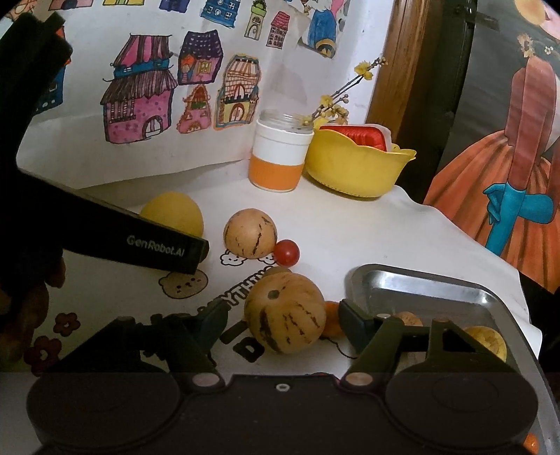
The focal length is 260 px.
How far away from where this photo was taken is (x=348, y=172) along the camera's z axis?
37.4cm

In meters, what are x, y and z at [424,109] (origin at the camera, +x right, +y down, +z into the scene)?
(0.400, -0.373, 0.588)

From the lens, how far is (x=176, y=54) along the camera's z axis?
194 millimetres

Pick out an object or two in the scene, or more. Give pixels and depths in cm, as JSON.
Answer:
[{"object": "metal tray", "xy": [420, 287], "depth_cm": 23.7}, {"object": "white-and-orange jar", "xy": [278, 158], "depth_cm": 34.2}, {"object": "yellow bowl", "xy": [356, 168], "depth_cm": 36.5}, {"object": "striped melon", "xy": [285, 312], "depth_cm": 13.6}]

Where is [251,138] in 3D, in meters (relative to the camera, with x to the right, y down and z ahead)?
(-0.047, -0.154, 0.369)

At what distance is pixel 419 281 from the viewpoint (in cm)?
23.7

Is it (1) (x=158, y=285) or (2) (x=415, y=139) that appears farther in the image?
(2) (x=415, y=139)

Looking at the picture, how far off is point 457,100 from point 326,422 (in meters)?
0.795

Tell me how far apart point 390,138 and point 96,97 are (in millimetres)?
383

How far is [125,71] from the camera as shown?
0.558ft

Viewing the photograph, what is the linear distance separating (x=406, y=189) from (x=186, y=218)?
704 mm

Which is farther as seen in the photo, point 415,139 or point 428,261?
point 415,139

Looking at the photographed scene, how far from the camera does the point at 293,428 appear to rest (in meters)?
0.041

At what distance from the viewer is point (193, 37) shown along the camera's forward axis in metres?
0.194

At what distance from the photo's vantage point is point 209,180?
1.113 ft

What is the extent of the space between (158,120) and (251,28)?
17.1 centimetres

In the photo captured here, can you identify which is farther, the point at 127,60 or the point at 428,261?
the point at 428,261

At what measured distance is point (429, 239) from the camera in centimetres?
35.9
